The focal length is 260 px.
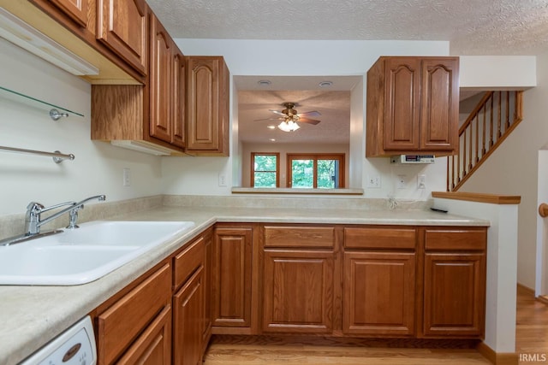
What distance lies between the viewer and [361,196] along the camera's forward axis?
7.64ft

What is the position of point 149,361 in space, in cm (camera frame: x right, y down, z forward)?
(-42, 61, 89)

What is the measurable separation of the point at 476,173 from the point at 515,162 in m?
0.56

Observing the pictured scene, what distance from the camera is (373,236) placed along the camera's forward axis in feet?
5.72

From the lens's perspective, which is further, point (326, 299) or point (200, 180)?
point (200, 180)

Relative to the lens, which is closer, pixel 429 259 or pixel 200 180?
pixel 429 259

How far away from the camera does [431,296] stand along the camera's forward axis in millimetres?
1734

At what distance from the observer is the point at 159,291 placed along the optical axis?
97 centimetres

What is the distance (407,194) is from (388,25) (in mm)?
1410

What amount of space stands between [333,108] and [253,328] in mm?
3558

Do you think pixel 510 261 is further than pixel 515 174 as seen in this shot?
No

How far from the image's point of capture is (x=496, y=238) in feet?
5.46

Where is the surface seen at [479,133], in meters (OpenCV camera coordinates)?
(2.88, -0.68, 3.65)

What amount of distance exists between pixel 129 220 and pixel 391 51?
2473mm

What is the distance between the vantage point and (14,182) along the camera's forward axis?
1.03 metres

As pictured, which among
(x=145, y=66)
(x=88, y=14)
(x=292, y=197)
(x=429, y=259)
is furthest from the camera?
(x=292, y=197)

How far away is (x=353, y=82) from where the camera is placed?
246cm

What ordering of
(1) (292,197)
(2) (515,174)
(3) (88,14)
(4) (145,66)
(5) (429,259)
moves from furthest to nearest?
(2) (515,174)
(1) (292,197)
(5) (429,259)
(4) (145,66)
(3) (88,14)

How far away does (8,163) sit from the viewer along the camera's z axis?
3.30 feet

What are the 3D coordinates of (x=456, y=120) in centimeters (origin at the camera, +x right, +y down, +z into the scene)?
(138, -47, 197)

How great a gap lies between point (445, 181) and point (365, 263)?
1254 mm

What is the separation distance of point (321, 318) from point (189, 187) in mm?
1519

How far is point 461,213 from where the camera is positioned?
196 cm
